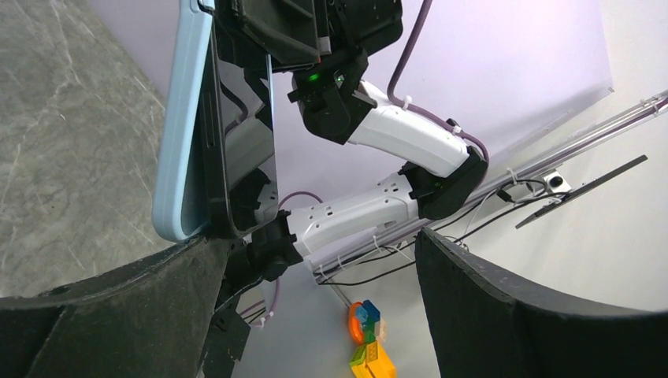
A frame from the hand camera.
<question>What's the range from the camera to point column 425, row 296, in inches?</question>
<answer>5.0in</answer>
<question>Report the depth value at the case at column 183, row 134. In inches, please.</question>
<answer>4.6in</answer>
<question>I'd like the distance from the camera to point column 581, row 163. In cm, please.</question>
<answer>91.8cm</answer>
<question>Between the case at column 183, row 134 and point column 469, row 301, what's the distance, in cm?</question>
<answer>10.3cm</answer>
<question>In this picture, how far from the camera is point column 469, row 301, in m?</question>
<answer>0.087m</answer>
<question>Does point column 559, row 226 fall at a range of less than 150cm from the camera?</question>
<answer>yep</answer>
